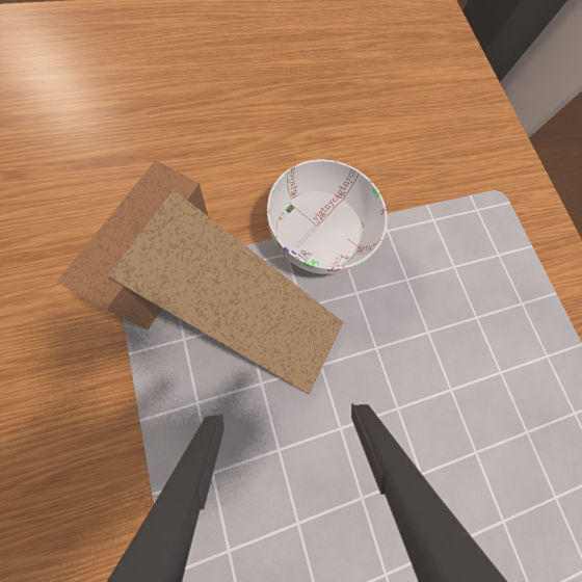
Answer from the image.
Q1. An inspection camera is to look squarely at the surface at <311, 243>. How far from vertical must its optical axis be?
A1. 0°

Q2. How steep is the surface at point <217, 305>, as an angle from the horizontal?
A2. 29°

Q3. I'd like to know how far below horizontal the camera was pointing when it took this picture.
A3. 73°

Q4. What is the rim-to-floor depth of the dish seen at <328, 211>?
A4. 2.9 cm

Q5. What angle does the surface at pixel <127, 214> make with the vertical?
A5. 90°

